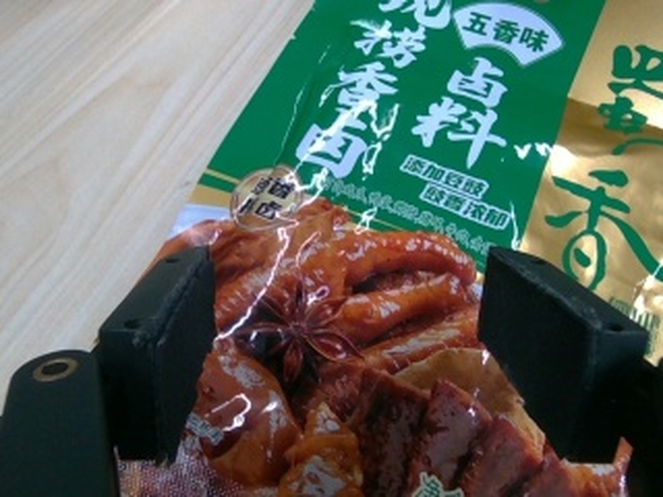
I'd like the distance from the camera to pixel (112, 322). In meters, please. 0.067 meters
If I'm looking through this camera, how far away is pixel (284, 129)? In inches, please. 6.3 inches
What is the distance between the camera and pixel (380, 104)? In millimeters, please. 160 millimeters
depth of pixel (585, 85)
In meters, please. 0.165 meters
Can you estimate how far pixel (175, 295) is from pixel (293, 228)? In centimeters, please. 6.9 centimeters
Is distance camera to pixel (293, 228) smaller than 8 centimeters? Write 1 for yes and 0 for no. 0
